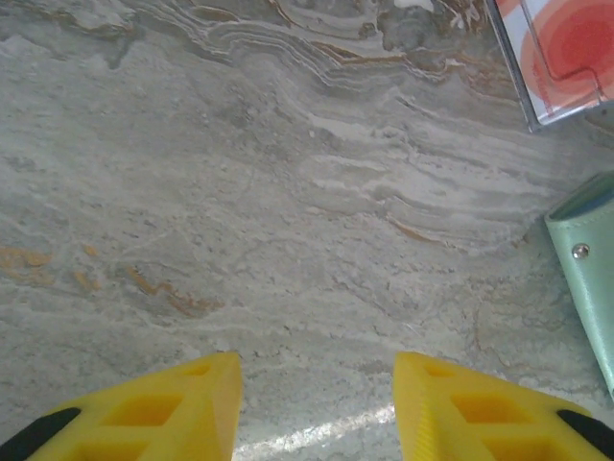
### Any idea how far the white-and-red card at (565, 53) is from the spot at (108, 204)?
As the crow flies, the white-and-red card at (565, 53) to the spot at (108, 204) is 204mm.

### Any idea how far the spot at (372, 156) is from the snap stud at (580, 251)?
As the crow flies, the spot at (372, 156) to the snap stud at (580, 251) is 111mm.

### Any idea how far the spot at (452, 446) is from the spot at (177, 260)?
As the crow flies, the spot at (452, 446) to the spot at (177, 260) is 100mm.

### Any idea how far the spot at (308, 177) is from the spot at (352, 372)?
As the crow flies, the spot at (308, 177) to the spot at (352, 372) is 76mm.

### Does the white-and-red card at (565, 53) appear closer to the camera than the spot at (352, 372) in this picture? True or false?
False.

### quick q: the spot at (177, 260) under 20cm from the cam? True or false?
True.

